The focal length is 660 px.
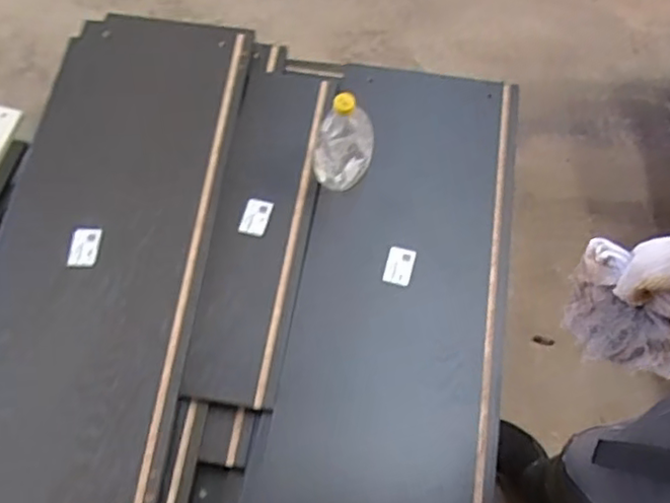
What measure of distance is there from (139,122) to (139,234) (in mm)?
246

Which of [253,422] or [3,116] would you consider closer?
[253,422]

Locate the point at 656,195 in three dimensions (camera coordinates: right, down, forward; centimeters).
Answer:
(73.5, -12.9, 151.9)

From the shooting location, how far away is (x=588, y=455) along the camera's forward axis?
0.84 metres

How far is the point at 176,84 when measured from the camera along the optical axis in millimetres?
1196

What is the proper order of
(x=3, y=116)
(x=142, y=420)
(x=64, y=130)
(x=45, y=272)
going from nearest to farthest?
(x=142, y=420)
(x=45, y=272)
(x=64, y=130)
(x=3, y=116)

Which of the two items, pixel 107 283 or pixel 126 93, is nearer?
pixel 107 283

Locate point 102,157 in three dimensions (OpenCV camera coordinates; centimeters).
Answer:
(-40.1, -16.2, 115.0)

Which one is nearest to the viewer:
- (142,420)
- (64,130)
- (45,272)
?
(142,420)

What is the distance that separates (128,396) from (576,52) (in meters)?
1.45

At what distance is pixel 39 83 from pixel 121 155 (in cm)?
63.1

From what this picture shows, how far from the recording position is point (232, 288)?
3.335 feet

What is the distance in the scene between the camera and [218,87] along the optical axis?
1217 millimetres

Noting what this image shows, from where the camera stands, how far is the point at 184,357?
956 mm

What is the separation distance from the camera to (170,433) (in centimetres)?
91.2

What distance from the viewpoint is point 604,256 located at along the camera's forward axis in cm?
74.7

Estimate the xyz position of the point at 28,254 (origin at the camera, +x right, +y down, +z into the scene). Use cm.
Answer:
(-46.3, 0.4, 100.7)

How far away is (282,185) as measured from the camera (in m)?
1.11

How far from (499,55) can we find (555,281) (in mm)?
660

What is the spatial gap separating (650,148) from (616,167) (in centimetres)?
10.6

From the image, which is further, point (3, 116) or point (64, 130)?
point (3, 116)

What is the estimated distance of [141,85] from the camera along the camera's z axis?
1189mm

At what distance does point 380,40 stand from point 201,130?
0.77 meters
